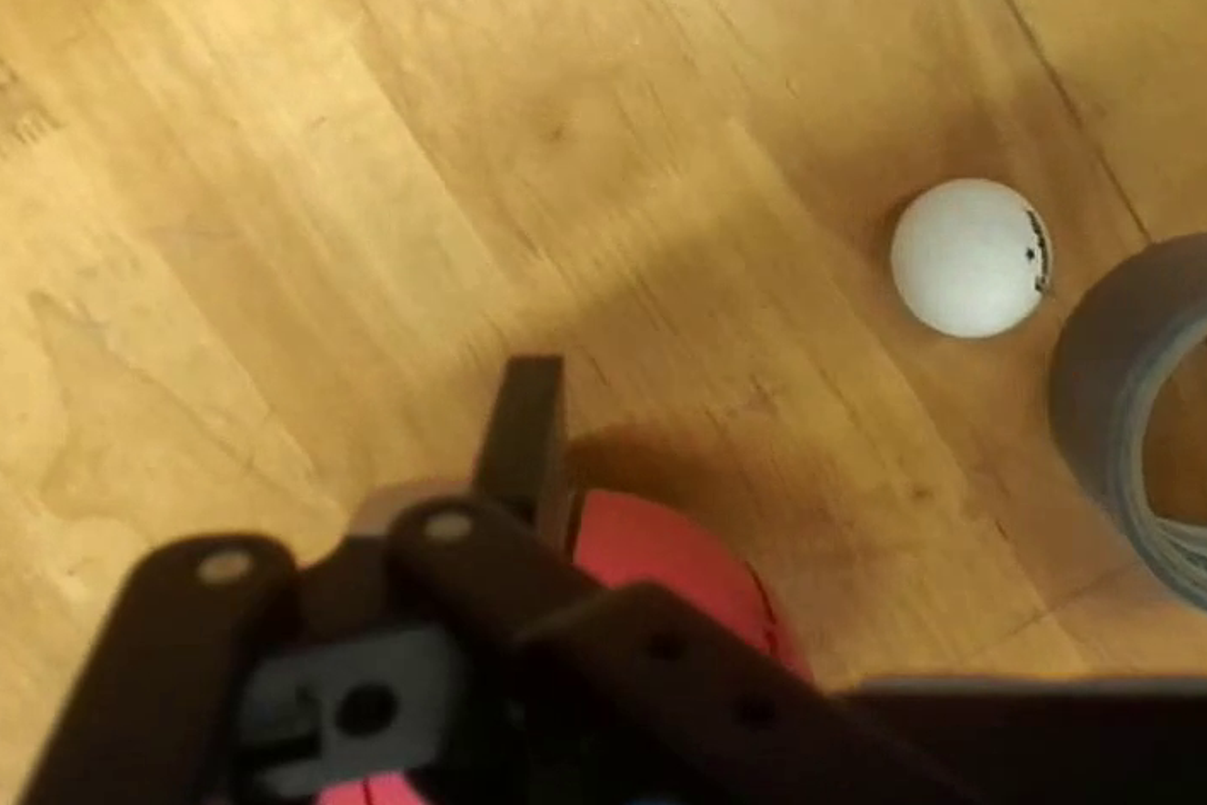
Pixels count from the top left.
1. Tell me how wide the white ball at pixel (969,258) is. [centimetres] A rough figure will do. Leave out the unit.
4
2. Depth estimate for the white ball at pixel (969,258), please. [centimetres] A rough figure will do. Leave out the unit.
31
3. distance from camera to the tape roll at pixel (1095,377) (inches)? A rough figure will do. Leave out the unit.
12
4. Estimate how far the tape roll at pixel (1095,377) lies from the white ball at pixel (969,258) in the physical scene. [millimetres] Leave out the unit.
44
